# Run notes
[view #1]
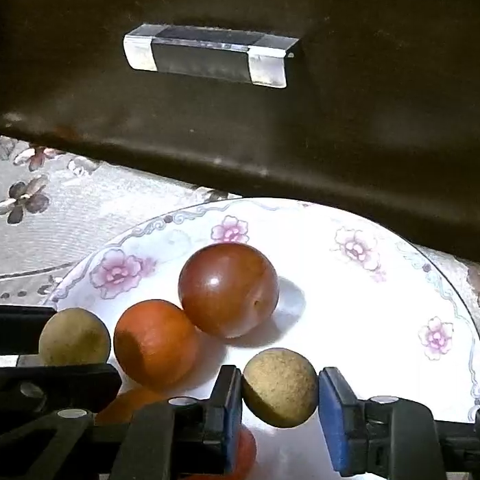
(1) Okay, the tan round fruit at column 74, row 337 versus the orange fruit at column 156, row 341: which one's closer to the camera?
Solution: tan round fruit
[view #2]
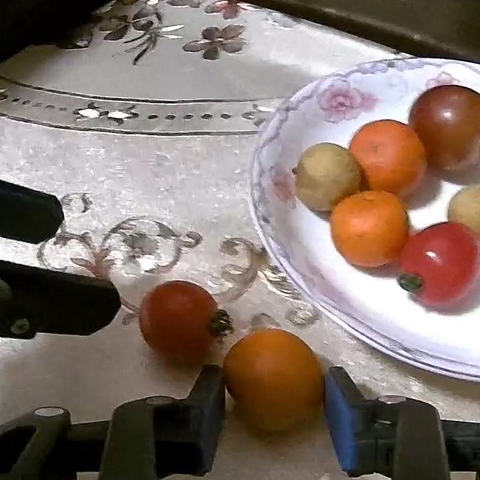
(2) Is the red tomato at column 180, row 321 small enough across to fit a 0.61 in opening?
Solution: Nope.
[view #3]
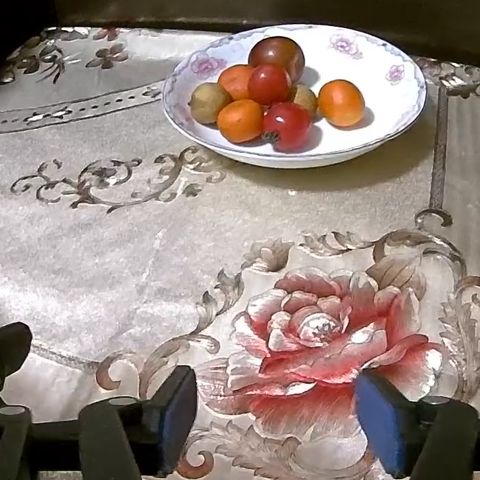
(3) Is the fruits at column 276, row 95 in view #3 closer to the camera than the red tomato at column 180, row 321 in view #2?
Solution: Nope.
